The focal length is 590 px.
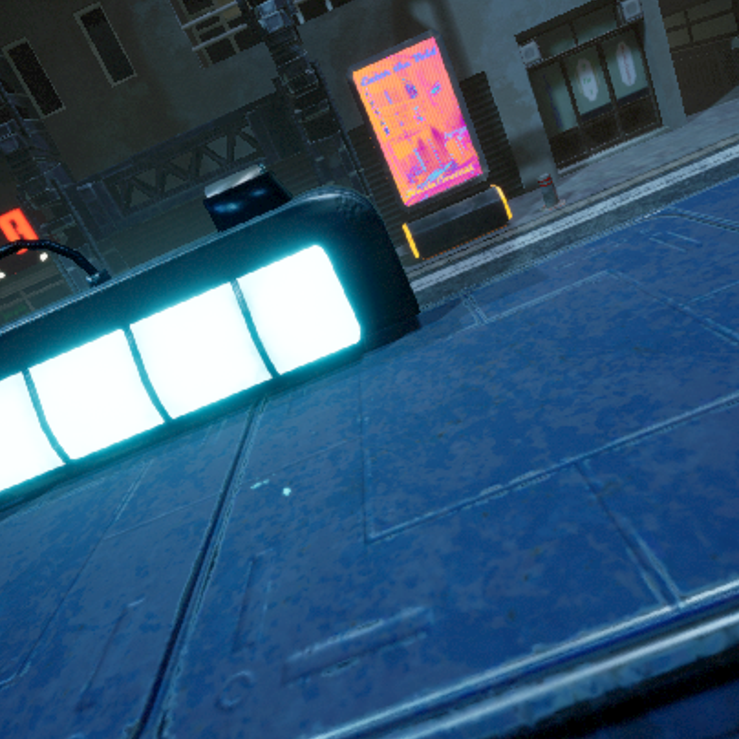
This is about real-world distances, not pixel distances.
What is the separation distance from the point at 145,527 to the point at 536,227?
9.14 metres

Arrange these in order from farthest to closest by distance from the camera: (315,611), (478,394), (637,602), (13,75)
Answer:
(13,75), (478,394), (315,611), (637,602)

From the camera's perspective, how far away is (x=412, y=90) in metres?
10.7

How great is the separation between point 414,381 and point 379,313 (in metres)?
0.29

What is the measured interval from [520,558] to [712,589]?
201 mm

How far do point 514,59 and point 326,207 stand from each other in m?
11.1

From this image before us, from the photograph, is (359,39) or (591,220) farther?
(359,39)

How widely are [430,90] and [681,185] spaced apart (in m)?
5.03

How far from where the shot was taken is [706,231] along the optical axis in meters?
1.29

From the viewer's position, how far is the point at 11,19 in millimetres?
10126

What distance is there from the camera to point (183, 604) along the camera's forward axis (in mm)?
906

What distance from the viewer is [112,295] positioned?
1.43 m

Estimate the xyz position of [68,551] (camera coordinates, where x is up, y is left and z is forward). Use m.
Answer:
(-0.36, 0.60, 1.22)

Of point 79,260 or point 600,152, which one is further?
point 600,152

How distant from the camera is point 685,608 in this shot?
56cm

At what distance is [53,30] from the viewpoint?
33.5 ft

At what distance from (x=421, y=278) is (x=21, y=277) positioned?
839cm

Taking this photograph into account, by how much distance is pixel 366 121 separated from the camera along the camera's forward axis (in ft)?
30.7

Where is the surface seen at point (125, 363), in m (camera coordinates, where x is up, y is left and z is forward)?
(0.02, 0.60, 1.46)

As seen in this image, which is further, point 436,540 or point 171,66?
point 171,66

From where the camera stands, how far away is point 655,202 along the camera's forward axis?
7.93m

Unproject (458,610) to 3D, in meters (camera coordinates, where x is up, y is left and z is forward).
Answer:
(-0.26, -0.10, 0.68)

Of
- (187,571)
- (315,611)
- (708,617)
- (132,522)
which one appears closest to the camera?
(708,617)
